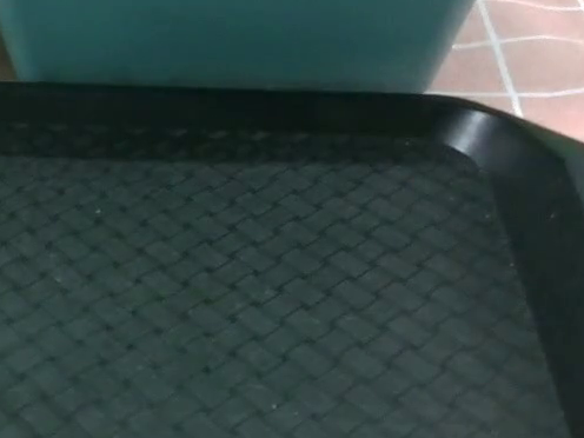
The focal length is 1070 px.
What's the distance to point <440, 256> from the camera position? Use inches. Approximately 14.0 inches.
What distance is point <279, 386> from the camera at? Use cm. 30.6 centimeters from the camera.
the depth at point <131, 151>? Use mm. Its depth is about 389 millimeters.
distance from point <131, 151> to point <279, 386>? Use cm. Roughly 12.3 centimeters in a straight line.
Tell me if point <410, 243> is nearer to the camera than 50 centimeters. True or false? True.
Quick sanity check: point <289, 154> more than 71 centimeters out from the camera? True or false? False.
